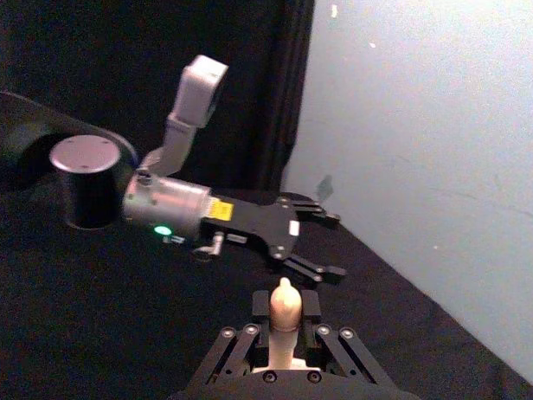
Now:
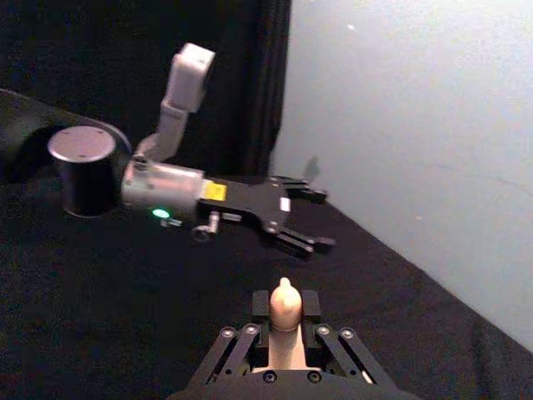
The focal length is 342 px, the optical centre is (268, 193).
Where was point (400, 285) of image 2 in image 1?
[412, 318]
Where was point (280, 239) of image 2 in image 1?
[287, 266]
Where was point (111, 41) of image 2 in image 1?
[131, 50]
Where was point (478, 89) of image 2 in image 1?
[505, 116]
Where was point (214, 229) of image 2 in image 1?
[217, 251]
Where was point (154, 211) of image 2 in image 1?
[156, 228]
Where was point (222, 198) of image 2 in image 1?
[228, 218]
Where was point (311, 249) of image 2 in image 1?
[320, 279]
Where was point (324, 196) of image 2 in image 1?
[337, 220]
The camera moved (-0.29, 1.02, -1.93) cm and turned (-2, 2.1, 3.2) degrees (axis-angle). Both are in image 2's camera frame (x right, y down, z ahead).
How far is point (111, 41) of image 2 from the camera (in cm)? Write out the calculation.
Match in image 1: (131, 50)
Lens distortion: small
With the camera's turn undone = (131, 50) rotated by (2, -2.1, -3.2) degrees = (106, 42)
Shift in x = 106 - 111 = -5 px, too small to triangulate
Estimated depth ~ 78.3 cm
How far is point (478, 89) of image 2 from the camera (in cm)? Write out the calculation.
Match in image 1: (505, 116)
Lens distortion: small
With the camera's turn undone = (505, 116) rotated by (2, -2.1, -3.2) degrees = (484, 93)
Shift in x = 484 - 478 = 6 px, too small to triangulate
Estimated depth ~ 45.9 cm
